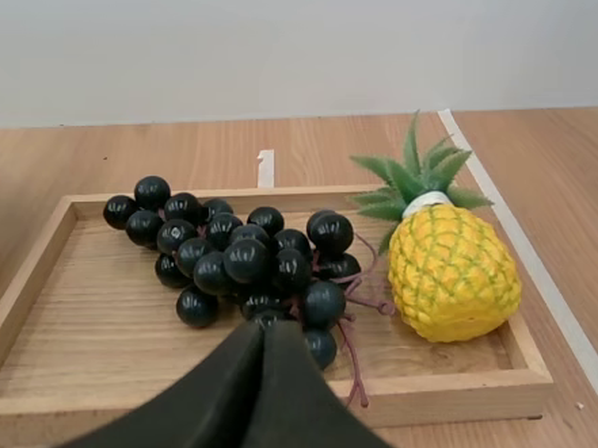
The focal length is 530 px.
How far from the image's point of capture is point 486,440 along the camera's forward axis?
0.226m

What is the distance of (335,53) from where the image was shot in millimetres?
444

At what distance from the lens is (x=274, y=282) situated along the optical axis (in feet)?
0.783

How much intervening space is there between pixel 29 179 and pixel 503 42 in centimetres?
40.6

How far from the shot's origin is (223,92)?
0.463m

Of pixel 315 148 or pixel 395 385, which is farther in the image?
pixel 315 148

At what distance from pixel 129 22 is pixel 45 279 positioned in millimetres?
229

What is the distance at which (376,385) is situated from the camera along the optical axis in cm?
22.6

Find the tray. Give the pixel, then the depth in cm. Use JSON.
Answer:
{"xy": [68, 333], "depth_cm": 27.7}

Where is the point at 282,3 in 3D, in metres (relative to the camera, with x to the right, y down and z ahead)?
(-0.013, -0.179, 0.417)

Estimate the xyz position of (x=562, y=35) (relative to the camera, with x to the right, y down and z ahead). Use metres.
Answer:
(0.230, -0.165, 0.438)

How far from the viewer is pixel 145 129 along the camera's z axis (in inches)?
18.61

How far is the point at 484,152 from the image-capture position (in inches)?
16.54

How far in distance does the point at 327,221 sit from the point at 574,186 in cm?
22.2

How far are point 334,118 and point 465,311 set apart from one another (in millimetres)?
287

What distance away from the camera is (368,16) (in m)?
0.425

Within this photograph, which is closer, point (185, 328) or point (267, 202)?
point (185, 328)

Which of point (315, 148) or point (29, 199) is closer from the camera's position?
point (29, 199)
